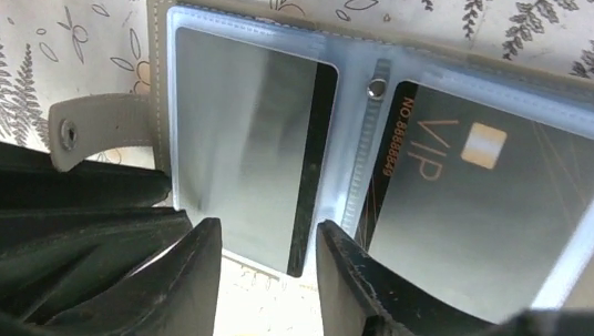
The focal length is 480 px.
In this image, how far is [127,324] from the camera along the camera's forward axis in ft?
0.226

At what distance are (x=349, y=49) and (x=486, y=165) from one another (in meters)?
0.048

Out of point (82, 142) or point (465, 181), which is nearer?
point (465, 181)

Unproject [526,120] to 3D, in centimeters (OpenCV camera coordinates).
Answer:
(5.6, -1.2, 12.1)

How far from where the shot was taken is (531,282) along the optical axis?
0.139 m

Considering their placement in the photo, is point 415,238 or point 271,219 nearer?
point 415,238

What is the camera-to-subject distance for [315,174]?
15.8 cm

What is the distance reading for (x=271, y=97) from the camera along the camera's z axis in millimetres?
150

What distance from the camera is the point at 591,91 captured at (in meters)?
0.123

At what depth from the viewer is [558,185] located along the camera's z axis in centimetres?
12.4

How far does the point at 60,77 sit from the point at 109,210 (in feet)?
0.238

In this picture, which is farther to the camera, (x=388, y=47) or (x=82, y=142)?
(x=82, y=142)

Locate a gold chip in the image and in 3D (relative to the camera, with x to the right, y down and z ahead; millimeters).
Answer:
(483, 145), at (49, -6, 128)

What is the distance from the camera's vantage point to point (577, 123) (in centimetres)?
11.6

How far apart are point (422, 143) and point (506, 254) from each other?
0.130 ft

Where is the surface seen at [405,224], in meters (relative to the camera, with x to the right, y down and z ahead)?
(0.033, 0.017, 0.149)

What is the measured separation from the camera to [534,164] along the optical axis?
12.5 cm

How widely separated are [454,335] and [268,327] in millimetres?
160
